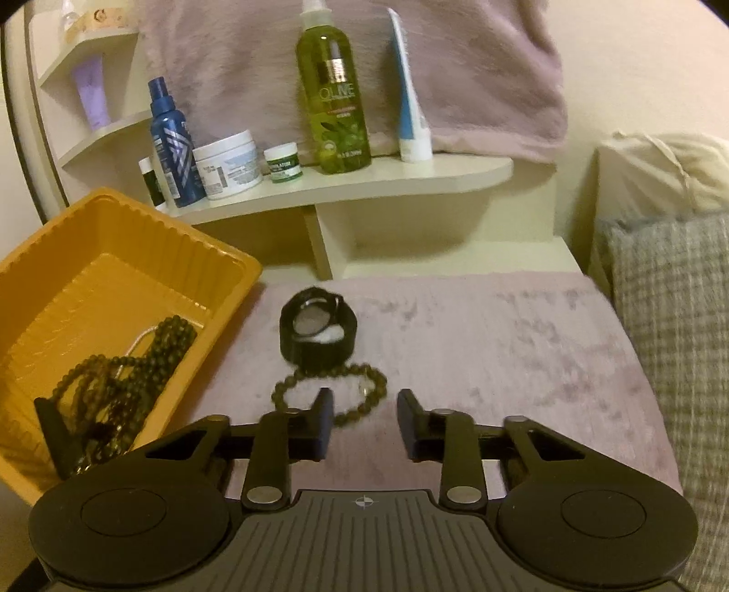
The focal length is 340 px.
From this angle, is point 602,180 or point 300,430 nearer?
point 300,430

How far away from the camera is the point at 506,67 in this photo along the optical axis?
217 millimetres

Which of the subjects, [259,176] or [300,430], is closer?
[300,430]

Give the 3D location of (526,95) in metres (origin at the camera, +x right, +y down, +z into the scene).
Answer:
(0.144, -0.195, 0.230)

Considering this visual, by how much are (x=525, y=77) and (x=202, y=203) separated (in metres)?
0.331

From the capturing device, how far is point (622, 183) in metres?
0.242

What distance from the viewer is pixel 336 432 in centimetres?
19.1

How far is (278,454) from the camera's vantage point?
0.070 m

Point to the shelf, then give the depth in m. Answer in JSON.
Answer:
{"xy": [346, 182], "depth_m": 0.256}

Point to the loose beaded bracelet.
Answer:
[332,391]

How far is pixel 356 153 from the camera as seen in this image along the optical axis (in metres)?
0.268

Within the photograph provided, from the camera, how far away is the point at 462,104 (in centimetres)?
25.2

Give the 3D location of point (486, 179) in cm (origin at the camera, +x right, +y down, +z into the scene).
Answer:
(9.3, -10.4, 23.3)

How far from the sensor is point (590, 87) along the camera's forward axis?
9.13 inches

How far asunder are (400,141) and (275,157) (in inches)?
4.48

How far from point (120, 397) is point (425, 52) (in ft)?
1.237

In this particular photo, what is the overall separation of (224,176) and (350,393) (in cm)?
23.1

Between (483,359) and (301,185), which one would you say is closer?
(483,359)

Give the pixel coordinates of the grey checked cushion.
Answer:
(674, 346)

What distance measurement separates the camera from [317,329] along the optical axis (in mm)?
252
